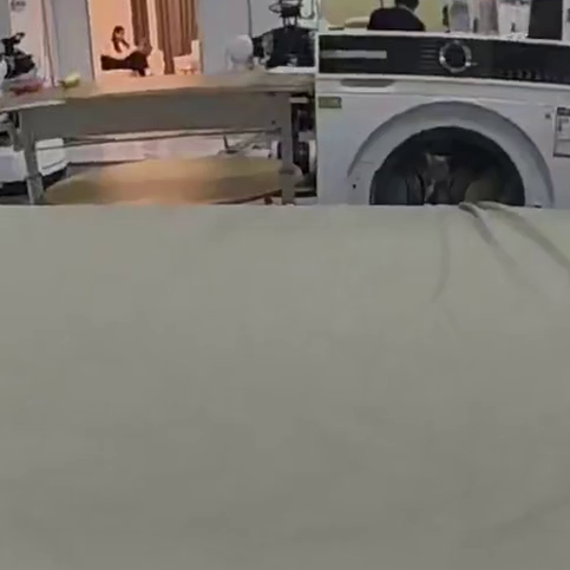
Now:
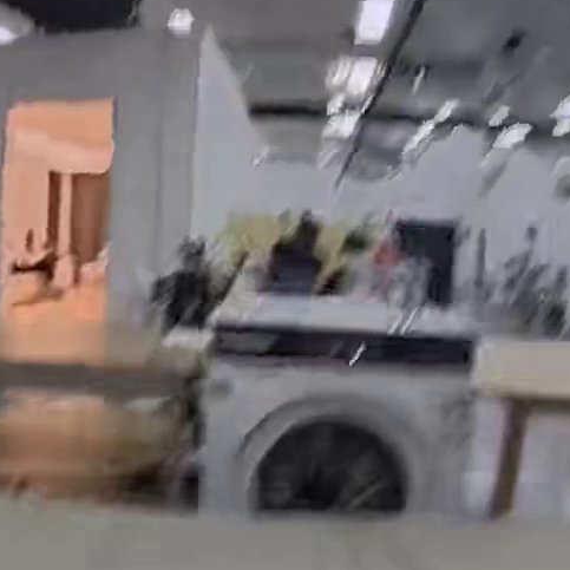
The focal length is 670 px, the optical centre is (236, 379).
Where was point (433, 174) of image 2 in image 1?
out of view
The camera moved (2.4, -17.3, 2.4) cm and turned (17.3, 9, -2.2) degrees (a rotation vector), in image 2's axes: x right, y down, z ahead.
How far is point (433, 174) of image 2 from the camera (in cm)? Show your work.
Match in image 1: out of view, so can't triangulate
Depth by eye ≈ 782.7 cm
